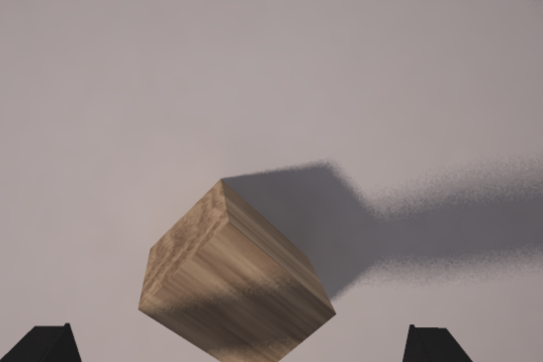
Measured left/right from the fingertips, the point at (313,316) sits 2.0 centimeters right.
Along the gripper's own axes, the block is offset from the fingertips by 0.1 centimeters left, 1.6 centimeters up and 0.5 centimeters forward.
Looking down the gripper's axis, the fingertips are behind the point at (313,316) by 0.9 centimeters.
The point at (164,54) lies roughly 8.0 centimeters from the fingertips.
